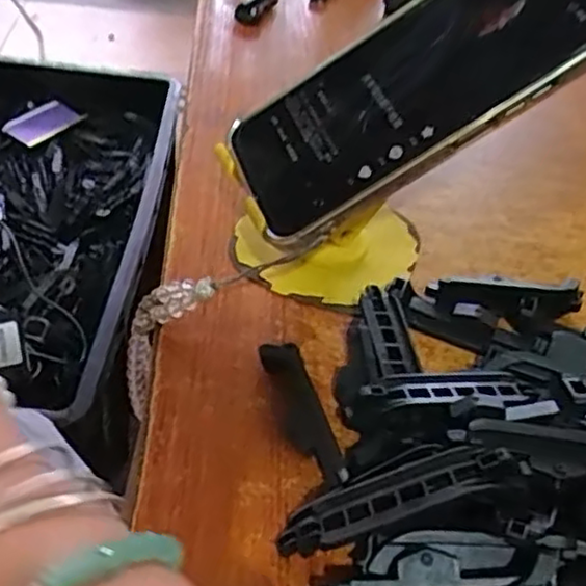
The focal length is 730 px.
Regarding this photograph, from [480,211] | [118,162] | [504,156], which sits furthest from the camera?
[118,162]

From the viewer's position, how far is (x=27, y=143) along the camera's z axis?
98.5 cm

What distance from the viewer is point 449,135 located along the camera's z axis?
290 millimetres

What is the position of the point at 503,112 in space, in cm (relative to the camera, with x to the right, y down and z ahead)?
(8.4, -7.2, 29.4)

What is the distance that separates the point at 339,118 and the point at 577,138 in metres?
0.231

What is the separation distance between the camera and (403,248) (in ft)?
1.286

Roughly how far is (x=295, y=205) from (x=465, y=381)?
0.102 metres

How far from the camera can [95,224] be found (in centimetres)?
86.8

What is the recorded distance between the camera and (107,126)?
1030mm

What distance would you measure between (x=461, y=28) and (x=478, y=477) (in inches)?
7.45

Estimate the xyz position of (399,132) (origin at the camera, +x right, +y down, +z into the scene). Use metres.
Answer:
(0.045, -0.068, 0.310)

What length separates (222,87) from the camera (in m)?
0.484

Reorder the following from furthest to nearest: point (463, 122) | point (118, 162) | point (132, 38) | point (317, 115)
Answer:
point (132, 38)
point (118, 162)
point (317, 115)
point (463, 122)

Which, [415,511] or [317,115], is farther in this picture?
[317,115]

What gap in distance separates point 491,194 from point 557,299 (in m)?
0.097

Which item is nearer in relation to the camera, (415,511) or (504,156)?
(415,511)

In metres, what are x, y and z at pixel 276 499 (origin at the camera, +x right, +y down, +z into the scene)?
(-0.006, 0.078, 0.277)

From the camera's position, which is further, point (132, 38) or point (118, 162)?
point (132, 38)

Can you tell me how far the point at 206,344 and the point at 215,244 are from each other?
2.62 inches

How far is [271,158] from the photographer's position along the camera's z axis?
1.105 ft

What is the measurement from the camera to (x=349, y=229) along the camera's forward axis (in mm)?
354

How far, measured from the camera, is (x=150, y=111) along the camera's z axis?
1032mm

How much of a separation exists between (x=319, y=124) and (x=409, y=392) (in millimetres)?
126
